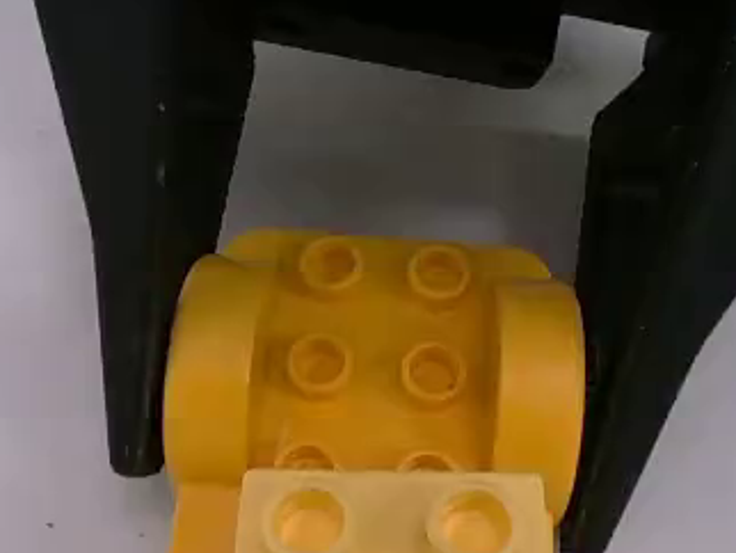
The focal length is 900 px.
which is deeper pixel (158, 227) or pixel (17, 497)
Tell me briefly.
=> Looking at pixel (158, 227) and pixel (17, 497), the one further back is pixel (17, 497).
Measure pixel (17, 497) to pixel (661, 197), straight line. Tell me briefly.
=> The 3D distance between pixel (17, 497) and pixel (661, 197) comes to 10.6 cm.
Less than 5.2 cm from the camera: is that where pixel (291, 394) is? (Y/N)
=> N.
